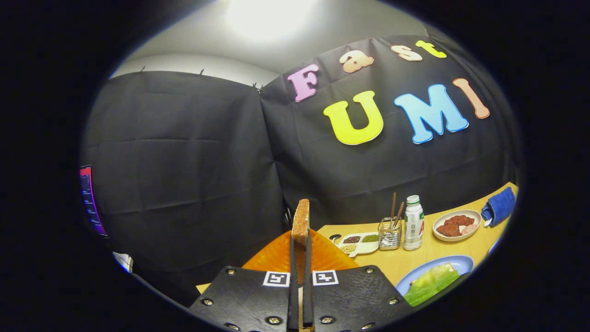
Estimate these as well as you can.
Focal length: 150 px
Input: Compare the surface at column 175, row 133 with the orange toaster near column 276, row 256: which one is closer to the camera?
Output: The orange toaster near column 276, row 256
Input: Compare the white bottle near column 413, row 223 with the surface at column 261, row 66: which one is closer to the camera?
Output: The white bottle near column 413, row 223
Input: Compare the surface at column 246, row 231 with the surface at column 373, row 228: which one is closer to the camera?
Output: The surface at column 373, row 228
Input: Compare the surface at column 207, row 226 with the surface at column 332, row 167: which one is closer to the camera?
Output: The surface at column 207, row 226
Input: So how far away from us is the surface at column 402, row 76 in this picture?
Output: 54.6 cm
